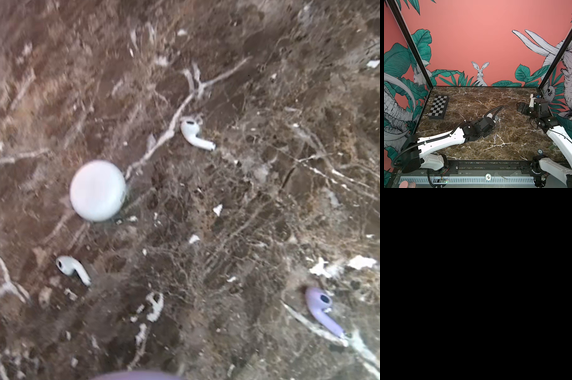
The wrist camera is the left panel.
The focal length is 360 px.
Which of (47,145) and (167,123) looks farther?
(47,145)

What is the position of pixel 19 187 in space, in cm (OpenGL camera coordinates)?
(-17.0, 0.2, -33.4)

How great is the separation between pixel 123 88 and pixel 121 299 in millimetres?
184

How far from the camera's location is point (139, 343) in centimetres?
26.3

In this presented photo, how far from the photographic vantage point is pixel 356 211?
264mm

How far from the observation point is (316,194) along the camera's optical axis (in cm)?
27.3

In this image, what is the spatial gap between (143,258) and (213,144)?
0.103 m

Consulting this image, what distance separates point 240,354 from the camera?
248 millimetres

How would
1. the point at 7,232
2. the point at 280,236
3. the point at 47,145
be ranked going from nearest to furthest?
1. the point at 280,236
2. the point at 7,232
3. the point at 47,145

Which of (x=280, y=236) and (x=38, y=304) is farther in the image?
(x=38, y=304)

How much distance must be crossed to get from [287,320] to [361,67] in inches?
7.19

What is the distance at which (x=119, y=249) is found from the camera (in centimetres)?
29.1

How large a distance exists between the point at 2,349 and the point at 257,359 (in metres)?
0.215

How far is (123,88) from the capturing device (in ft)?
1.121

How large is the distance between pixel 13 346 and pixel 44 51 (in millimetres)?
286

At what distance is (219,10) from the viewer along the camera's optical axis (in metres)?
0.344

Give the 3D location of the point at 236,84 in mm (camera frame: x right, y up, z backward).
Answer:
(35, 81, -316)

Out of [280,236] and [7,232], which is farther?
[7,232]

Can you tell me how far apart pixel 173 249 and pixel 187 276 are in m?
0.023

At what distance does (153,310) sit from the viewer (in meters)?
0.269

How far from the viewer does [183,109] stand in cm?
32.0

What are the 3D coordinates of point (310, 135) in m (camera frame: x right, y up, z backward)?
(0.086, 0.037, -0.288)

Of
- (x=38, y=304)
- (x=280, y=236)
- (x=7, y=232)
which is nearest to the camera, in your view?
(x=280, y=236)
